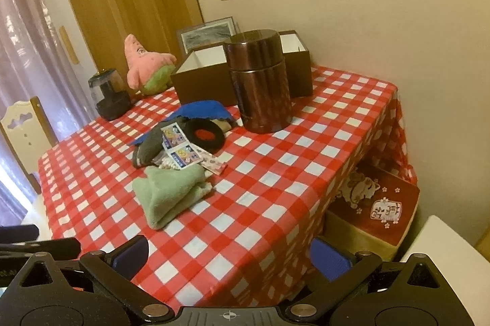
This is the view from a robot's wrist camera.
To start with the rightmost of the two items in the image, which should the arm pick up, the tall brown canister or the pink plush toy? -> the tall brown canister
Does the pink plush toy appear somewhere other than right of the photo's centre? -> yes
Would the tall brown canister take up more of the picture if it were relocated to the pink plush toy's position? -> no
